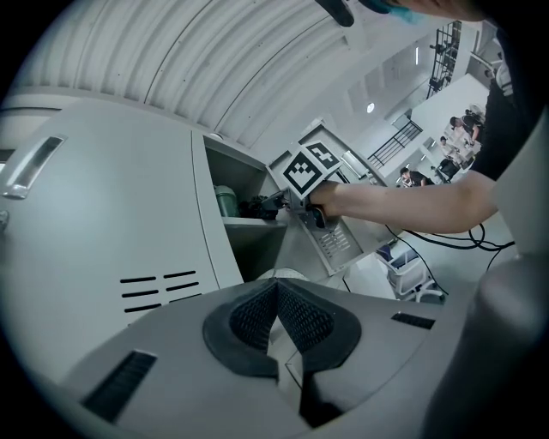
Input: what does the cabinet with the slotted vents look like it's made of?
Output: painted metal
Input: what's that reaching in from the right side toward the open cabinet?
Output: a person's bare arm
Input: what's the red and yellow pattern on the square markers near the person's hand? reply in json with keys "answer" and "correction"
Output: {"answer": "a blocky pixel-like pattern", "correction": "the markers are black and white, not red and yellow"}
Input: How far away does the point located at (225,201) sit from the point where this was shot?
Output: 33.5 centimeters
